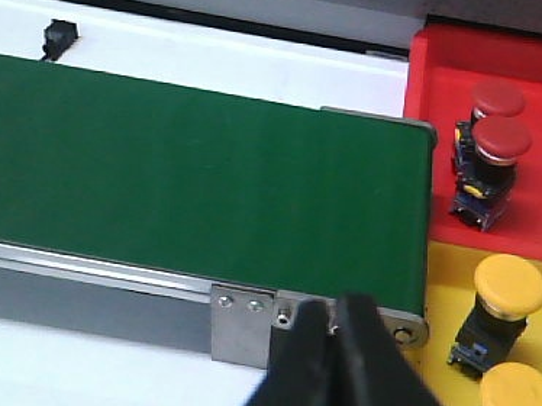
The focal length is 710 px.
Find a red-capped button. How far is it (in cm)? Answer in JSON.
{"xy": [497, 96], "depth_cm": 49.3}
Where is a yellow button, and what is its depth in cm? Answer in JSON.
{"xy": [519, 400], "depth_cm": 32.8}
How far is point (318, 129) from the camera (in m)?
0.458
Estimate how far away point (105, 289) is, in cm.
43.5
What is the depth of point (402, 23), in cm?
62.9
